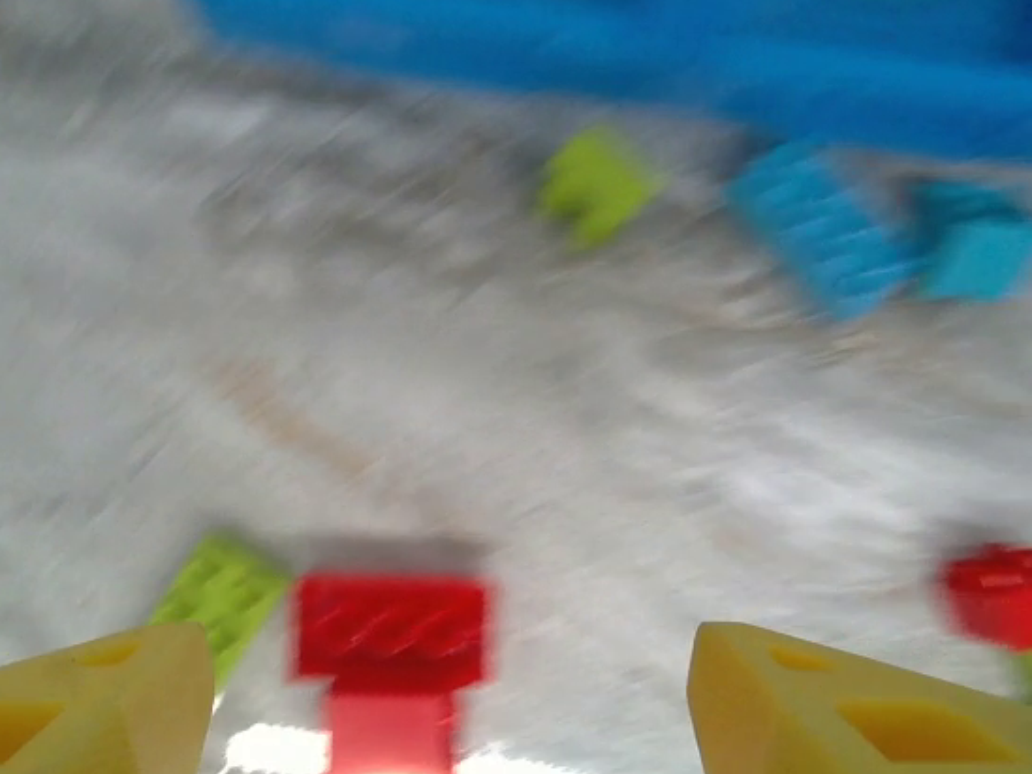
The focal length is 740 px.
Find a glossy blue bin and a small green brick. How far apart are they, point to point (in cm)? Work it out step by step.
Glossy blue bin: pixel (700, 38), depth ~ 21.4 cm
Small green brick: pixel (228, 590), depth ~ 23.8 cm
Gap in the image plane ~ 22.1 cm
Depth gap = 23.8 - 21.4 = 2.4 cm
Straight-line distance = sqrt(gap in the image plane**2 + depth gap**2) = sqrt(22.1**2 + 2.4**2) = 22.2 cm
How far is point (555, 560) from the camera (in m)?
0.259
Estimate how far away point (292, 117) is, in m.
0.274
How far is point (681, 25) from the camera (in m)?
0.211
